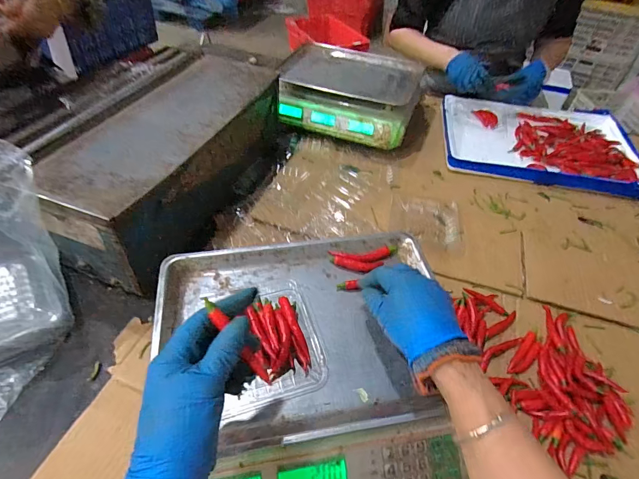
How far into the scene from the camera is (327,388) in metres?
0.401

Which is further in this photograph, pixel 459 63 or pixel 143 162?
pixel 459 63

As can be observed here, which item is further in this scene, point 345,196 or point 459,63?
point 459,63

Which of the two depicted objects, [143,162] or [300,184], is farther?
[300,184]

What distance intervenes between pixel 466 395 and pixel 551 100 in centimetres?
261.4

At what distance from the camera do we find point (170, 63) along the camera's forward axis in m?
0.770

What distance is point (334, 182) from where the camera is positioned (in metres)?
0.754

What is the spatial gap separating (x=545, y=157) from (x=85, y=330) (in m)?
0.948

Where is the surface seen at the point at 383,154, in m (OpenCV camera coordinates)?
(0.145, -0.192, 0.858)

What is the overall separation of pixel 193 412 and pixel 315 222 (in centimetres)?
44.2

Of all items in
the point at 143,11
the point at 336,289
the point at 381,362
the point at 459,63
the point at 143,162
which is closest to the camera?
the point at 381,362

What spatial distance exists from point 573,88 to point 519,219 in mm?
2167

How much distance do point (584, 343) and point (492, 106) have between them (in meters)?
0.641

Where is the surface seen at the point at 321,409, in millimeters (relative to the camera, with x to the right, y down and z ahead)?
(2, 173, 386)

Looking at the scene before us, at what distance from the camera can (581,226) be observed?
74.4 cm

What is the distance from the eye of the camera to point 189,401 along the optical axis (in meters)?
0.261

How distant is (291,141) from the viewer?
2.825ft

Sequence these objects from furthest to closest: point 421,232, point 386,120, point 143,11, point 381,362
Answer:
point 143,11, point 386,120, point 421,232, point 381,362

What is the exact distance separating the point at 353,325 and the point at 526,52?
976 mm

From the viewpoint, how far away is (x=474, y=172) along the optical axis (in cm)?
83.2

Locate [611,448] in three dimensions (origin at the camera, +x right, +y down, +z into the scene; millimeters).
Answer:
(348, 248, 454)

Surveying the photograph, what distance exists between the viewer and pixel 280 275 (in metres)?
0.493

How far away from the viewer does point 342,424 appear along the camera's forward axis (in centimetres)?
38.0
